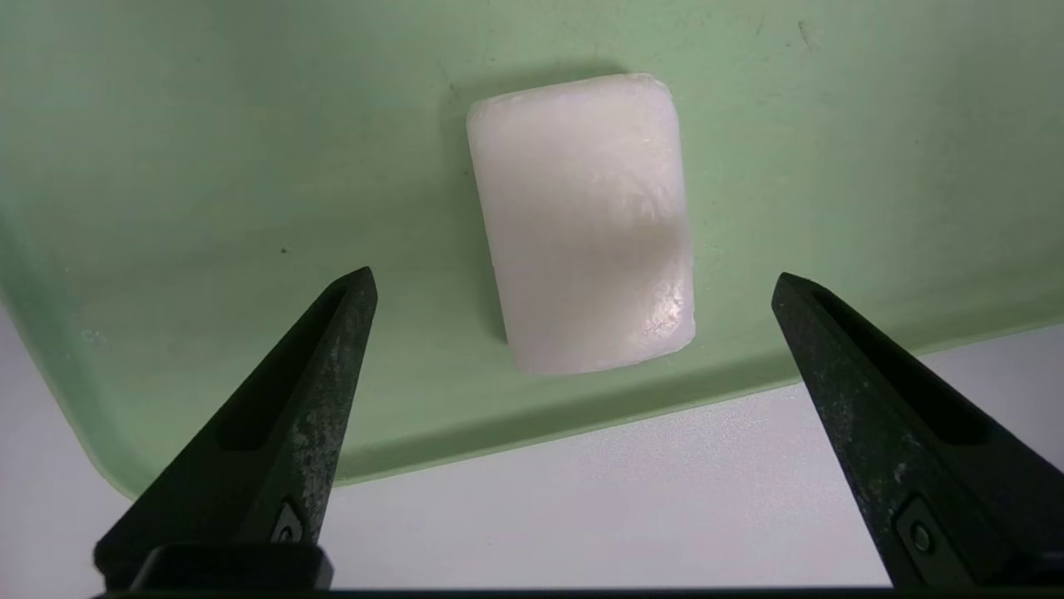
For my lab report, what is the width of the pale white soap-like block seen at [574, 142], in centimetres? Roughly 5.8 centimetres.
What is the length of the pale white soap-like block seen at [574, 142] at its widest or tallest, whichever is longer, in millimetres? I'd put the pale white soap-like block seen at [574, 142] at 85 millimetres.
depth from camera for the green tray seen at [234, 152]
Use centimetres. Somewhere near 17.3 centimetres.
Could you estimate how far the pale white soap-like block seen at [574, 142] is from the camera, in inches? It's roughly 5.9 inches from the lens.
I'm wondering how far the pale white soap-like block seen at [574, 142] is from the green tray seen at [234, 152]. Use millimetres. Estimated: 112 millimetres.
